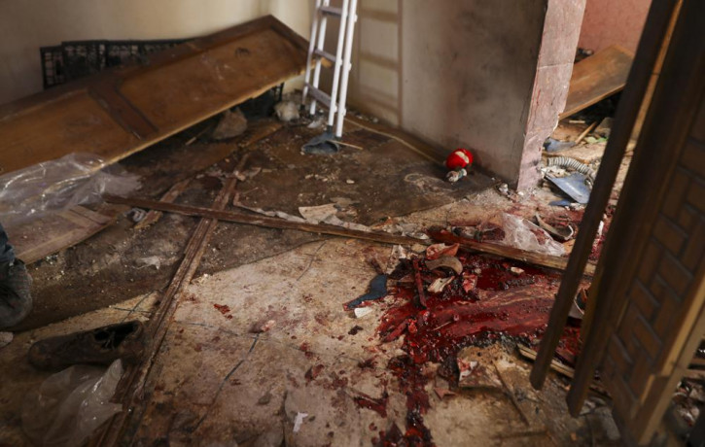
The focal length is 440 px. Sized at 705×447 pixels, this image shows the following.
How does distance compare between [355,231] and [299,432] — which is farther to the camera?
[355,231]

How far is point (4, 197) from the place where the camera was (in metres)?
3.04

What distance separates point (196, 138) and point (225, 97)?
55cm

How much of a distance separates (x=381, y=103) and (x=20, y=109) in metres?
3.34

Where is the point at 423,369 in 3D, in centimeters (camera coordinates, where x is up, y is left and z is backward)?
(-68, -33, -204)

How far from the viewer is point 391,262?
9.09ft

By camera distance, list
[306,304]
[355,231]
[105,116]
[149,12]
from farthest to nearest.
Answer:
[149,12], [105,116], [355,231], [306,304]

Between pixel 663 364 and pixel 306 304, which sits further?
pixel 306 304

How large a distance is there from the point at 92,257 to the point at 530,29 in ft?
10.8

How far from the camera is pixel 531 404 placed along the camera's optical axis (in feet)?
6.10

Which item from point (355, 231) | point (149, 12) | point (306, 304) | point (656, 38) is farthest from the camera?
point (149, 12)

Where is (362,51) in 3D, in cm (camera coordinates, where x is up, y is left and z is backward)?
(192, -11, -493)

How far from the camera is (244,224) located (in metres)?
3.20

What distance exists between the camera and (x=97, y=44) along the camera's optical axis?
438cm

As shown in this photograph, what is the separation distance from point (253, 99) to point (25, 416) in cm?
383

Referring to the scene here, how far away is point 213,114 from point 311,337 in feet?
9.00

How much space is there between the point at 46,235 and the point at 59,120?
1.42m

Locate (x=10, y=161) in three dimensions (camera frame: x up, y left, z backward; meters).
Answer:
(0.47, 2.59, -3.35)

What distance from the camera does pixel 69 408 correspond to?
5.90 feet

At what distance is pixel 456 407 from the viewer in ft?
6.16

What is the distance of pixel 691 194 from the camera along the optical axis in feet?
3.71

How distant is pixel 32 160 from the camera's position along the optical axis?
341cm

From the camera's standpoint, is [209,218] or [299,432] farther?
[209,218]
